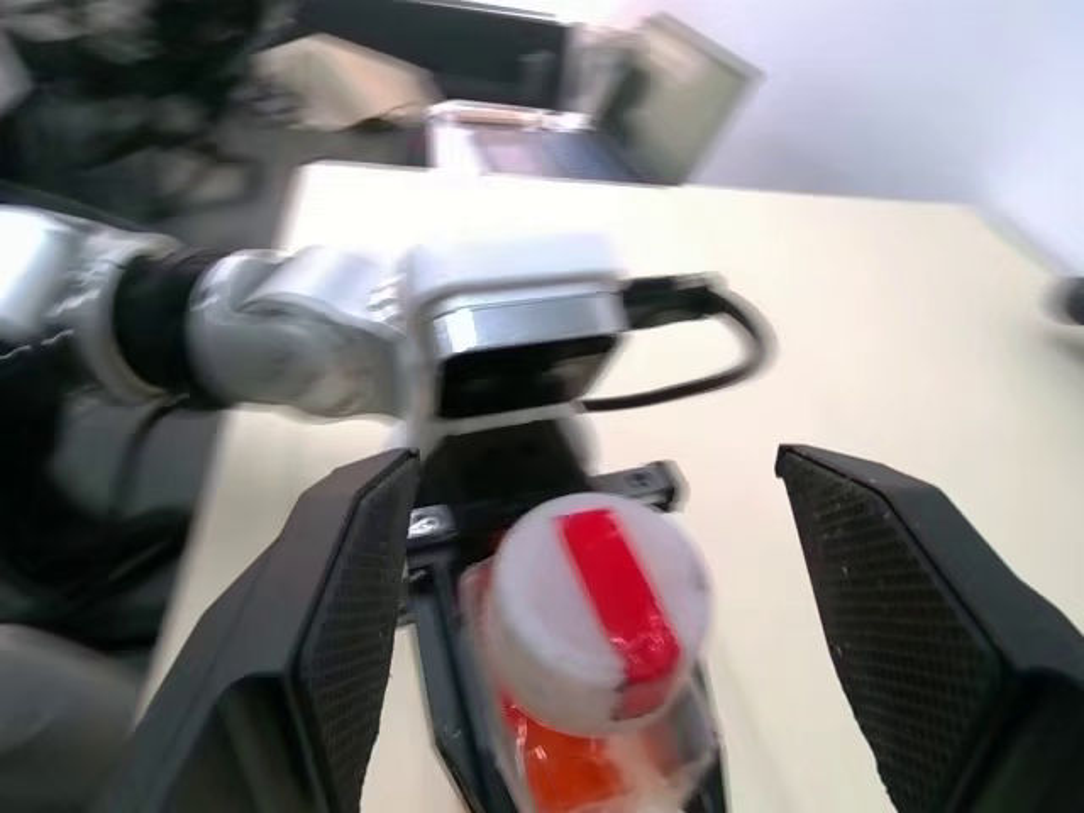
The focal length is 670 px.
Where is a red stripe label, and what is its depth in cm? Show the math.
Position in the image: (627, 605)
Opposite edges: (596, 509), (655, 707)
Size in the image = sqrt((655 - 596)^2 + (707 - 509)^2) = 207 px
Actual size: about 3.3 cm
Depth = focal length * actual size / size in the image = 670 * 3.3 / 207 = 10.7 cm
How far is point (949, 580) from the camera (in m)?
0.065
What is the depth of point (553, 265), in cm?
14.5
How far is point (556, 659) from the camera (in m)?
0.102
